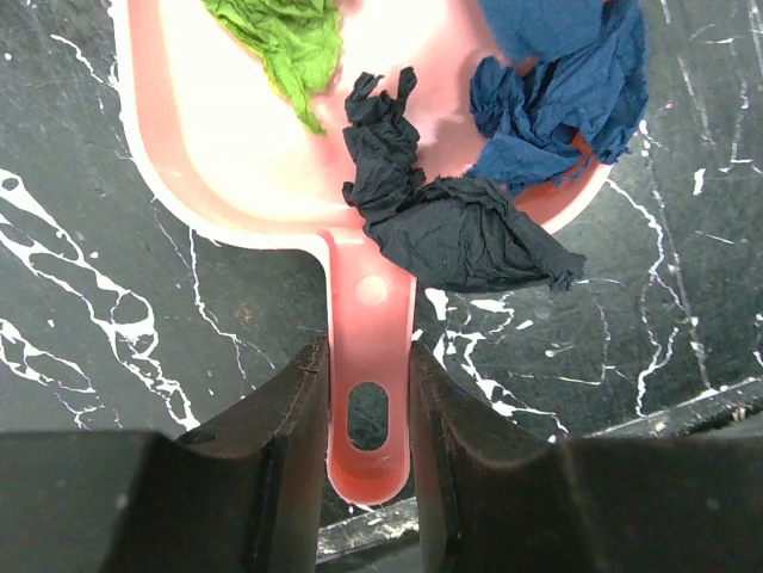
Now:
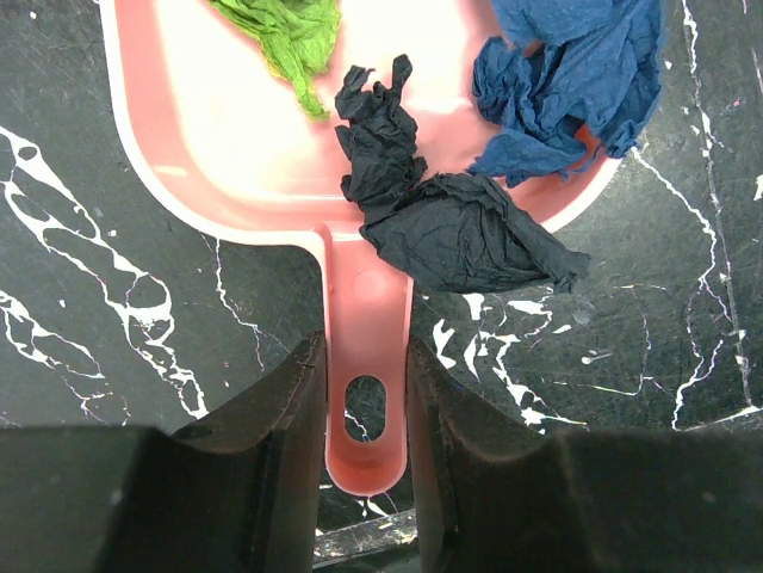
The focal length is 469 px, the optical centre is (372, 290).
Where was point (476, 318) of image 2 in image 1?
[442, 318]
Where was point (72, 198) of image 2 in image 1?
[54, 224]
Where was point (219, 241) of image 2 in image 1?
[197, 257]
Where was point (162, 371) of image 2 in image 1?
[149, 383]
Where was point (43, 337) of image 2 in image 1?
[35, 356]
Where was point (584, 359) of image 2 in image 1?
[548, 352]
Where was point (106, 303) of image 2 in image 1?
[92, 321]
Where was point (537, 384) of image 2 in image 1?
[505, 379]
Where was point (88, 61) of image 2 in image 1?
[62, 96]
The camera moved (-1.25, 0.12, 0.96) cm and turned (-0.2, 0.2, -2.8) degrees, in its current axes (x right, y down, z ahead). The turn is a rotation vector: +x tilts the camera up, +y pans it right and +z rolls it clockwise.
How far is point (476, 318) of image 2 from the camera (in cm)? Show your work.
Same point in image 1: (442, 318)
Lens distortion: small
Corrected for the turn = (442, 318) rotated by (0.2, -0.2, 2.8) degrees = (439, 320)
Disparity in x = 439 - 476 = -37 px
Pixels from centre = 439 - 372 = 67 px
Depth = (focal length * move right - pixels from centre * move ahead) / disparity = (469 * (-1.25) - 67 * 0.96) / (-37) = (-586.25 - 64.32) / (-37) = -650.57 / (-37) = 17.6 cm
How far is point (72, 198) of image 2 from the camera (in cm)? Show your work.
Same point in image 1: (54, 224)
Lens distortion: small
Corrected for the turn = (54, 224) rotated by (0.2, -0.2, 2.8) degrees = (55, 207)
Disparity in x = 55 - 72 = -17 px
Pixels from centre = 55 - 372 = -317 px
Depth = (focal length * move right - pixels from centre * move ahead) / disparity = (469 * (-1.25) - (-317) * 0.96) / (-17) = (-586.25 - (-304.32)) / (-17) = -281.93 / (-17) = 16.6 cm
